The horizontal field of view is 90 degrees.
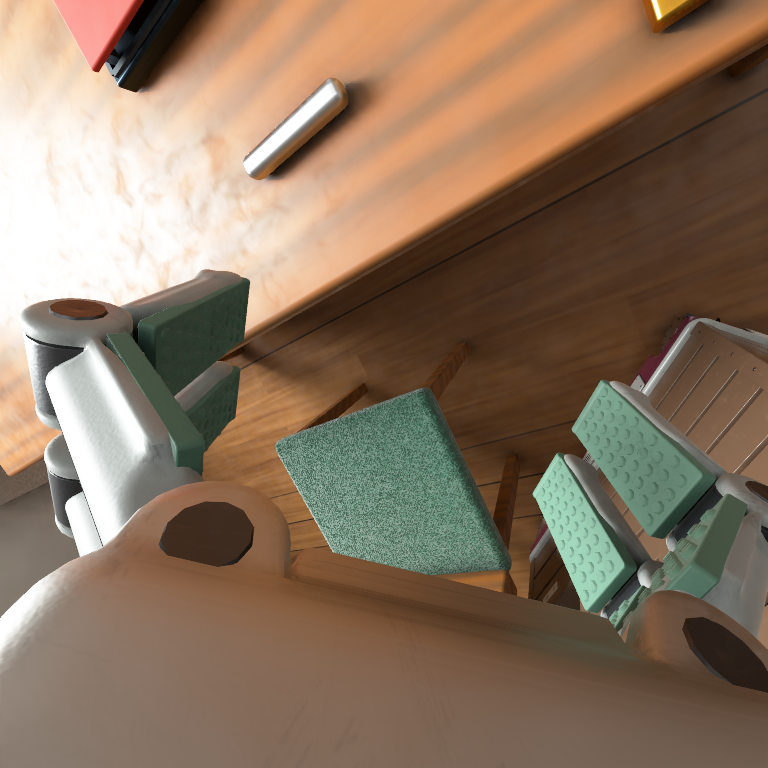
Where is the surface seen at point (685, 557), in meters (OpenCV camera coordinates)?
(0.048, 0.027, 0.060)

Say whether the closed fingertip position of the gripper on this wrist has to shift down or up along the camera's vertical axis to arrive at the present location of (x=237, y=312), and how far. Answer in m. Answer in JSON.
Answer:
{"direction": "up", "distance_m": 0.025}

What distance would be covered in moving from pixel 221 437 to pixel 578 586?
176.7 centimetres

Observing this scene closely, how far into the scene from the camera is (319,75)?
0.330 metres

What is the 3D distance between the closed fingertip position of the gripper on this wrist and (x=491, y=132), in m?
0.272

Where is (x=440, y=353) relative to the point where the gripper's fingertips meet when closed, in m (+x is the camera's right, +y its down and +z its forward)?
(0.164, -0.097, 1.031)

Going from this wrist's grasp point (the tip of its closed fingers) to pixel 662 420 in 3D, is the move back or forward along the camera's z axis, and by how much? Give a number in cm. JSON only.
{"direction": "back", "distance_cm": 2.9}

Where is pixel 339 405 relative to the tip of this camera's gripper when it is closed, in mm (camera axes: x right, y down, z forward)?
(-141, 60, 1014)

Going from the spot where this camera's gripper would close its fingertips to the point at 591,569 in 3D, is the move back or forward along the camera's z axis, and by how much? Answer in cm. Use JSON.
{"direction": "back", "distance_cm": 2.4}

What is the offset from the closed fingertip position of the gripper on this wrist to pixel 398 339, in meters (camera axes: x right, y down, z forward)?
(0.037, -0.144, 1.069)

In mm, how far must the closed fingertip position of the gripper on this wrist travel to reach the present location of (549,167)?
280

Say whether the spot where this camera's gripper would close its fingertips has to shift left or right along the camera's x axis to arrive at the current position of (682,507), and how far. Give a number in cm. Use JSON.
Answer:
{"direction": "right", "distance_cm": 5.9}

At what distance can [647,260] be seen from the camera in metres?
0.887

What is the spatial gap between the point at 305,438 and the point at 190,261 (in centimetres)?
50.8

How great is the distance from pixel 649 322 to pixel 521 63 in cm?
85.4

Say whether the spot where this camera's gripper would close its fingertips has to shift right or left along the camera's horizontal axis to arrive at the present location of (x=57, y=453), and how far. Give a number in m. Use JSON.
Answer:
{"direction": "left", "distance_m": 0.074}

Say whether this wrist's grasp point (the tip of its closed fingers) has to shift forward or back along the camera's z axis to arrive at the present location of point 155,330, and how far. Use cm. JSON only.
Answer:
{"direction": "back", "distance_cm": 5.5}

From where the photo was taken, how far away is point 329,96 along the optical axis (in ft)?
1.025

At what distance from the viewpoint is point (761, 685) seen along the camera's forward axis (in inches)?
1.52

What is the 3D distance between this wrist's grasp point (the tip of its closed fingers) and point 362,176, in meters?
0.291
